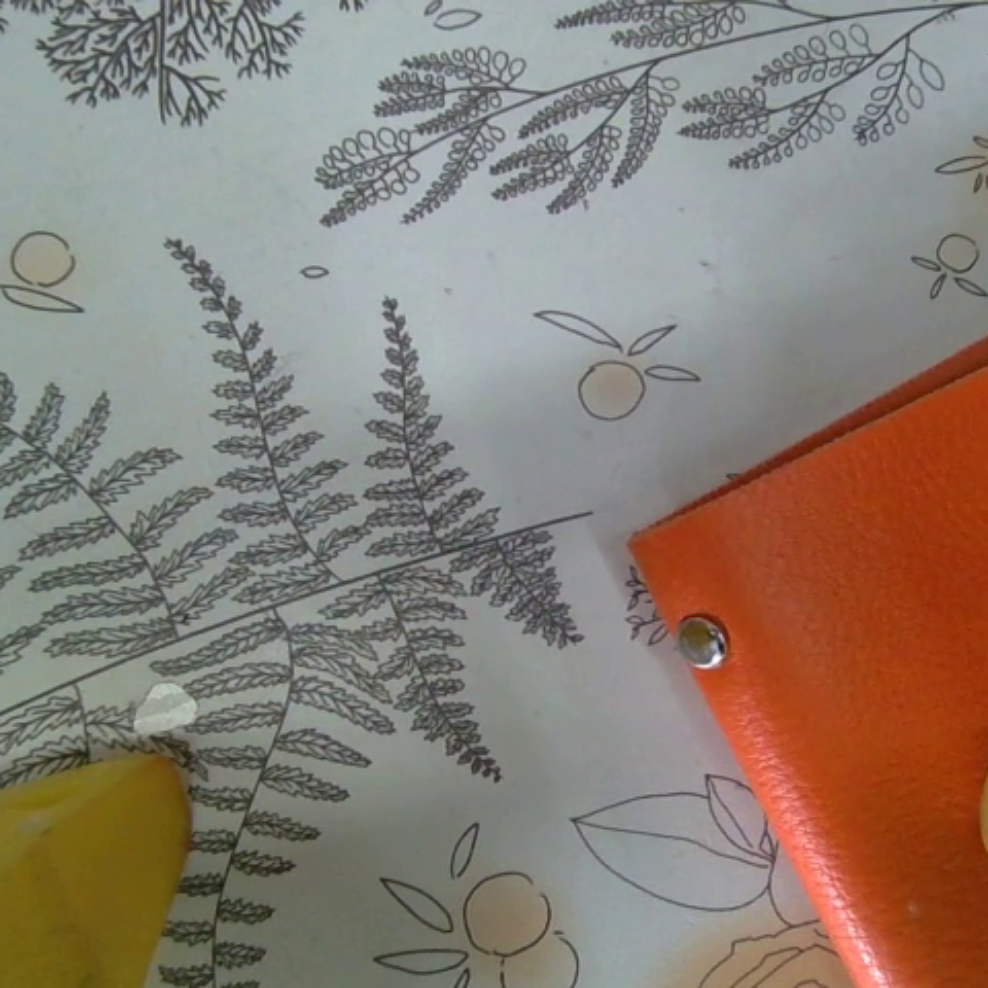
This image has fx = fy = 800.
Q: fingertips to the leather seen at (x=933, y=597), full move in tool frame pls
A: 4.0 cm right, 2.1 cm up, 0.9 cm forward.
